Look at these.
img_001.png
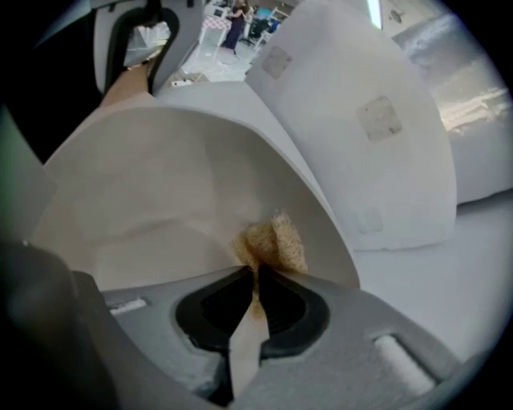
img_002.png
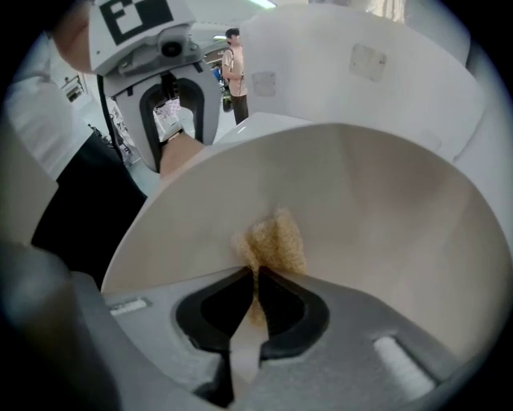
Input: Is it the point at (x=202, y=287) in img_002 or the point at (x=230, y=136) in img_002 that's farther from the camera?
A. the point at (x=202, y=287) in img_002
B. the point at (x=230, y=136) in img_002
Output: B. the point at (x=230, y=136) in img_002
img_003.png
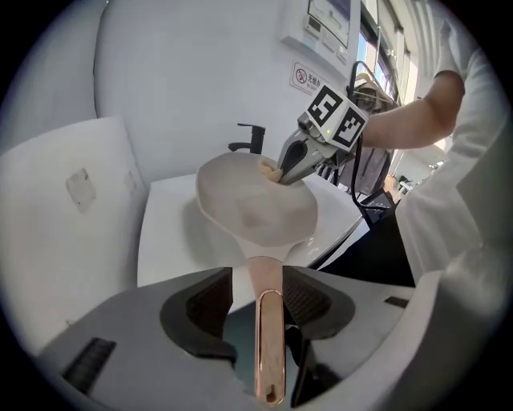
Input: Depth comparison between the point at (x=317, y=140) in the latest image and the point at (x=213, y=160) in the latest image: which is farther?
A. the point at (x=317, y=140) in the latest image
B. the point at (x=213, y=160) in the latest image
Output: B. the point at (x=213, y=160) in the latest image
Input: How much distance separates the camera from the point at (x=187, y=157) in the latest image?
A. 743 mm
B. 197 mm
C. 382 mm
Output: C. 382 mm
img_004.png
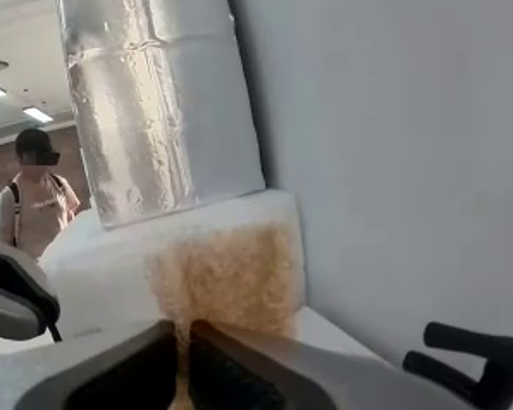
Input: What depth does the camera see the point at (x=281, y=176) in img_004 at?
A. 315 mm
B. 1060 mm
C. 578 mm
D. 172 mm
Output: C. 578 mm
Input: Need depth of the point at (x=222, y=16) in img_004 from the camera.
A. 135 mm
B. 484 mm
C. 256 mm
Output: B. 484 mm
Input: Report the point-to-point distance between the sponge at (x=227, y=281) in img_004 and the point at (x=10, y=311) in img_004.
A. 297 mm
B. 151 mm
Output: B. 151 mm
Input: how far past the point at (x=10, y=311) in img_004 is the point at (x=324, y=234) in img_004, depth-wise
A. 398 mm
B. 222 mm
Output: A. 398 mm
